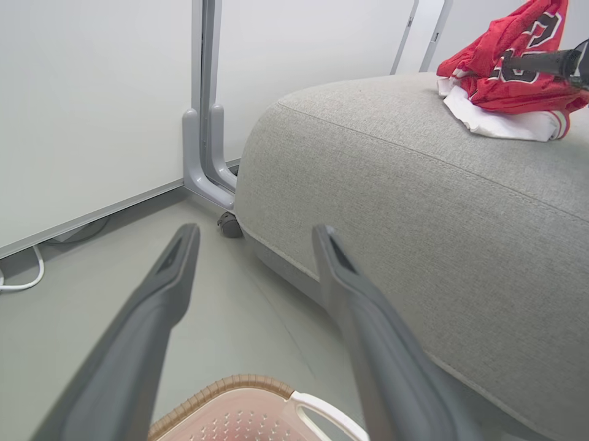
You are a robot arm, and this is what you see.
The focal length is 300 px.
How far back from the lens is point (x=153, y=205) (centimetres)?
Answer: about 70.8 cm
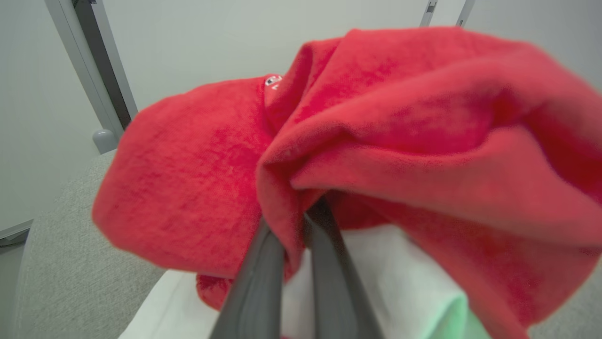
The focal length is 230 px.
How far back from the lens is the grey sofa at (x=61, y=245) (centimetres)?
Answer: about 17.5 cm
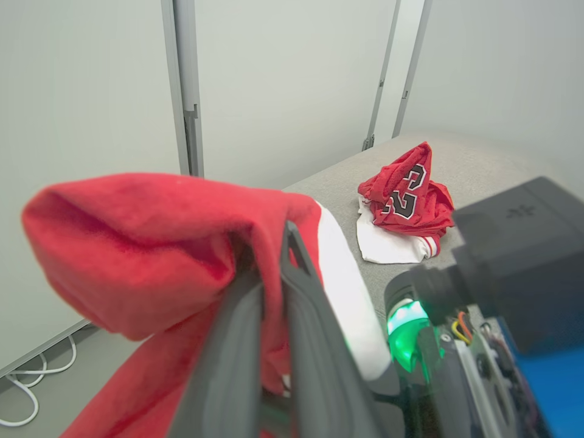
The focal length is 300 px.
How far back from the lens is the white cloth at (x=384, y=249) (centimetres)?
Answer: about 48.4 cm
